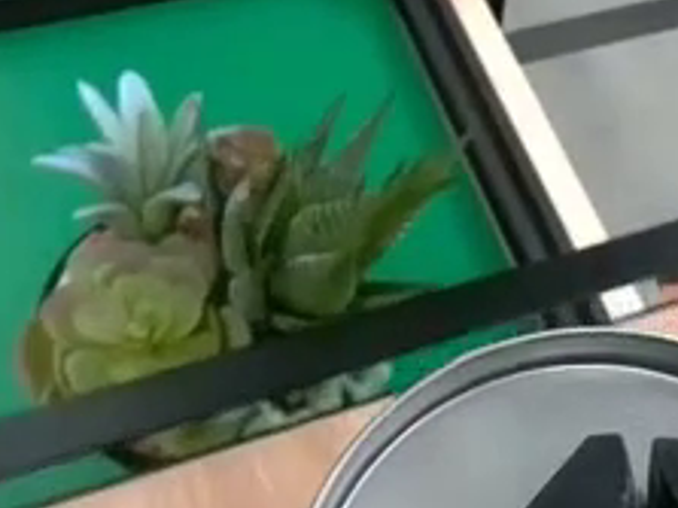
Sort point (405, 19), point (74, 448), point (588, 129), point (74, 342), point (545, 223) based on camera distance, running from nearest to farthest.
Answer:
point (74, 448) < point (74, 342) < point (545, 223) < point (405, 19) < point (588, 129)

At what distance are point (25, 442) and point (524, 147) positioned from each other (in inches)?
10.80

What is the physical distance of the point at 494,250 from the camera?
1.300 feet

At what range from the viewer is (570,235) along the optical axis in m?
0.389

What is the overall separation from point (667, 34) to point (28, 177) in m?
1.222

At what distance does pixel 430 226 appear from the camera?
0.405 metres

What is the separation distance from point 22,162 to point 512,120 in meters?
0.200

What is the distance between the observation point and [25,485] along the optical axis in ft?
0.691

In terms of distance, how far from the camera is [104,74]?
459 mm

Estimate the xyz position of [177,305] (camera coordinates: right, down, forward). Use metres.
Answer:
(-0.046, 0.016, 0.313)

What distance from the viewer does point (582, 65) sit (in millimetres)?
1423

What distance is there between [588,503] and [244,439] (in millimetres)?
134

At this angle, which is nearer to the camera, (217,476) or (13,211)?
(217,476)

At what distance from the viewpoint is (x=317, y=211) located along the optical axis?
30.5cm

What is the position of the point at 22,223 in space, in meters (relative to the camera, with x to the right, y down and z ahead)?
(-0.118, -0.011, 0.421)

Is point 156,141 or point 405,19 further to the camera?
point 405,19

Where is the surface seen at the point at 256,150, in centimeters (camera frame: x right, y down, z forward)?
(-2.2, -3.0, 31.0)

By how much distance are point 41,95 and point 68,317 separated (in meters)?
0.172

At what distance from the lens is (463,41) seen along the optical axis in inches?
17.76

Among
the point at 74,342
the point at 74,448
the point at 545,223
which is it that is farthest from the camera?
the point at 545,223

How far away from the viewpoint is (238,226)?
0.971 ft

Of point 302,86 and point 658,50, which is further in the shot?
point 658,50

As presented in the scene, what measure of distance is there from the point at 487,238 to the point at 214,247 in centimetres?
12.6
